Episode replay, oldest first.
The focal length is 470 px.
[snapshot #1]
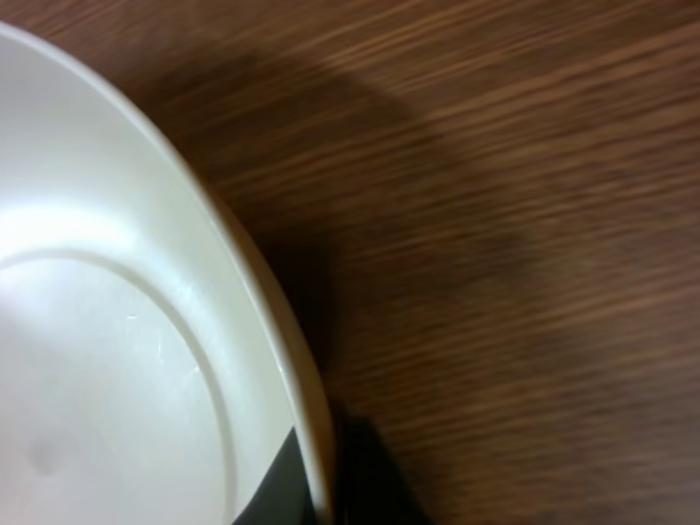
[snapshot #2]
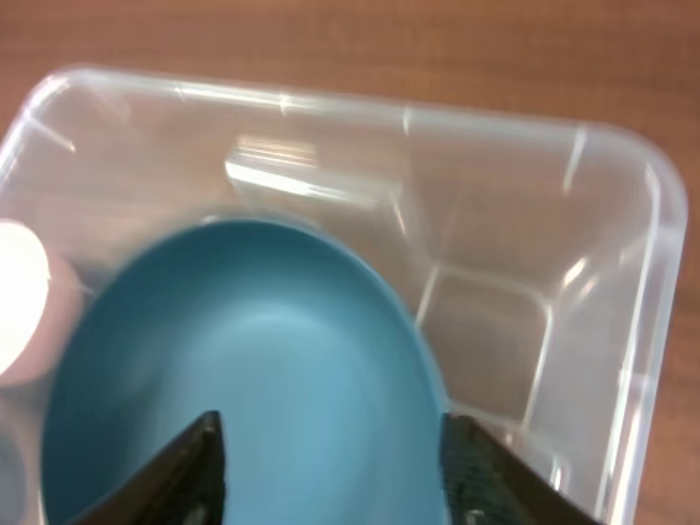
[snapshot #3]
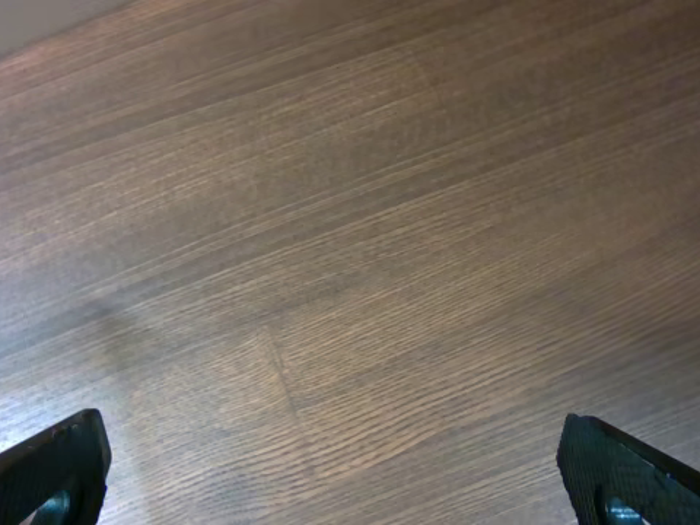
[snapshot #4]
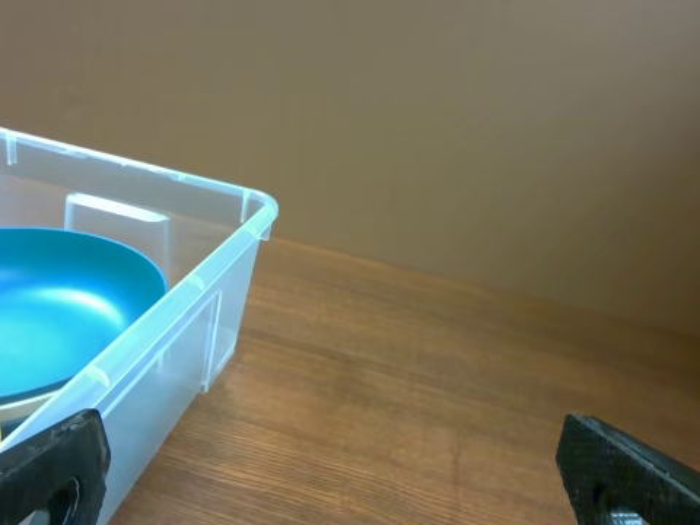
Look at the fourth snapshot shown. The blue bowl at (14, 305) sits 14 inches from the camera.
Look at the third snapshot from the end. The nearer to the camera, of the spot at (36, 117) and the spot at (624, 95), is the spot at (36, 117).
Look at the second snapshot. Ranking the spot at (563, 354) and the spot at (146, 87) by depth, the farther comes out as the spot at (563, 354).
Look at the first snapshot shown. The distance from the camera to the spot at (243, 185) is 5 inches.
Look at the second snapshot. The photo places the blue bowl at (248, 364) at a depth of 10 inches.
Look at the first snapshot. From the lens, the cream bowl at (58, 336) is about 5 inches away.
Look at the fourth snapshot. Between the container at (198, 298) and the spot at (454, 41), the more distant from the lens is the spot at (454, 41).
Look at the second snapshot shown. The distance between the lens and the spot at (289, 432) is 10 inches.
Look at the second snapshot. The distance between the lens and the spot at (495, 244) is 10 inches.
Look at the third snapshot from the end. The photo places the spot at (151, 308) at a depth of 10 inches.
